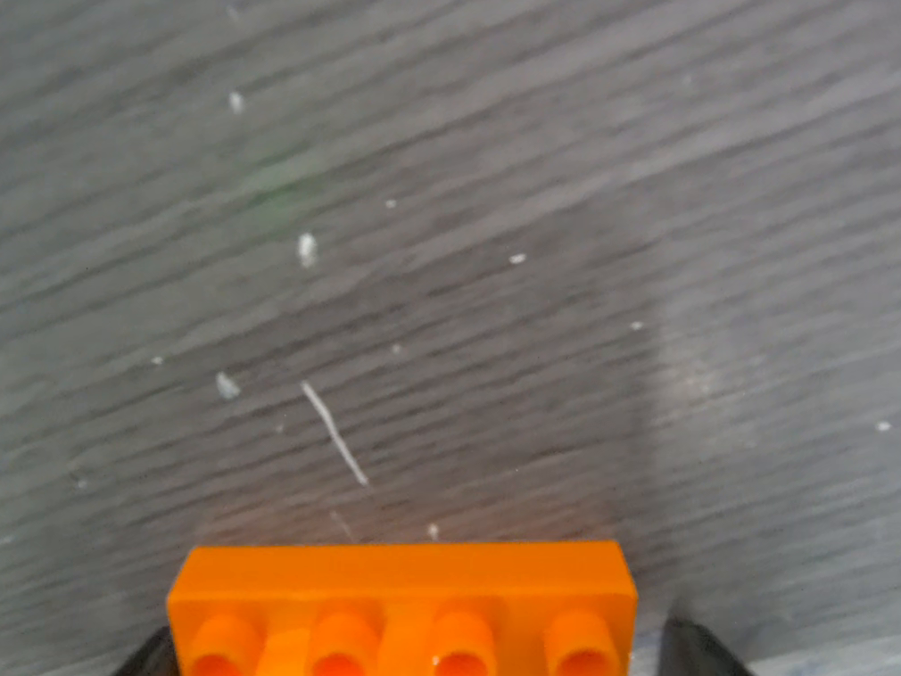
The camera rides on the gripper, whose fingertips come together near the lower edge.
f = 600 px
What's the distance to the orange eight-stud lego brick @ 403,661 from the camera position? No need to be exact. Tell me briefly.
Around 8 cm.

